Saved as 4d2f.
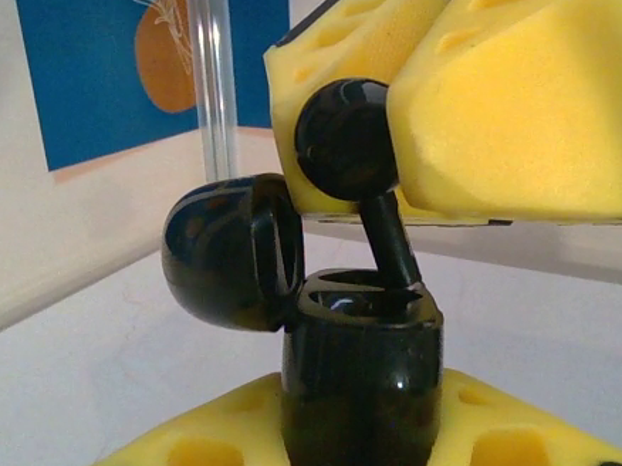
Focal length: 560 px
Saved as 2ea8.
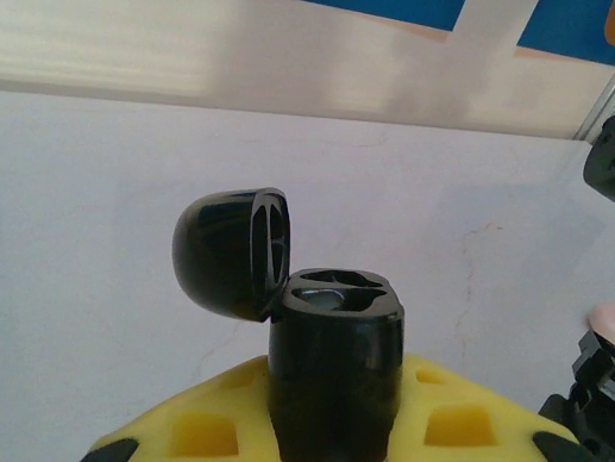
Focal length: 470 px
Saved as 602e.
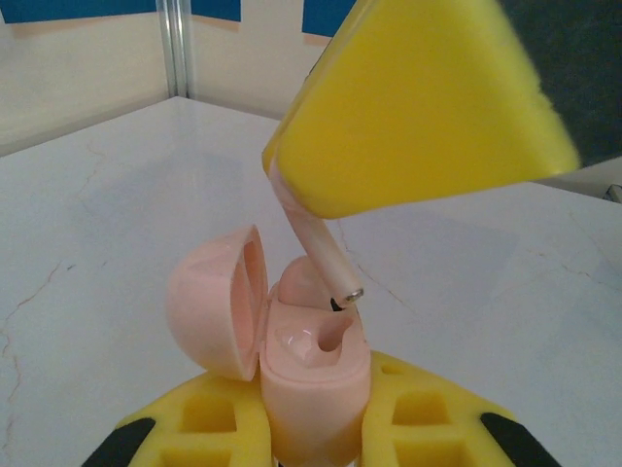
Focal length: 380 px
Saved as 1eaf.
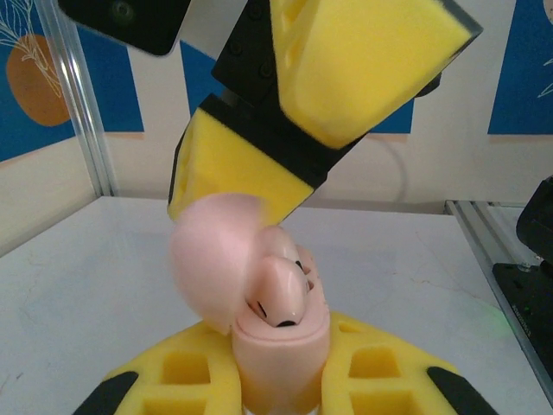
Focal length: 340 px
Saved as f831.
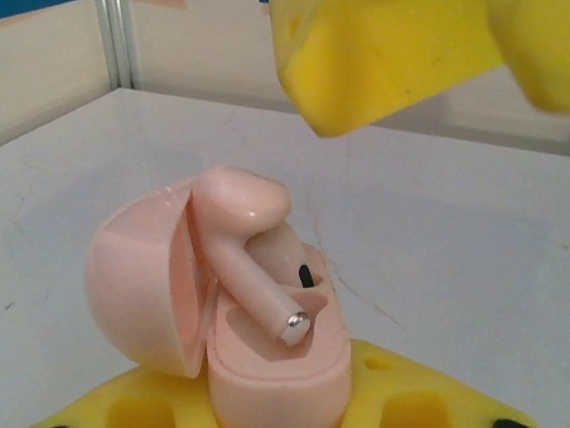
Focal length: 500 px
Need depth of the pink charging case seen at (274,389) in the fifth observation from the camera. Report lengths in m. Somewhere near 0.062 metres.
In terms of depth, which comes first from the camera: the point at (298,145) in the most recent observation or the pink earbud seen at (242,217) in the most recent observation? It looks like the pink earbud seen at (242,217) in the most recent observation is nearer.
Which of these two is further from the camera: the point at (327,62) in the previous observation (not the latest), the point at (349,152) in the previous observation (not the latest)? The point at (349,152) in the previous observation (not the latest) is farther.
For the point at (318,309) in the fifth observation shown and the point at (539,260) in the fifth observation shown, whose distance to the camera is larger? Probably the point at (539,260) in the fifth observation shown.
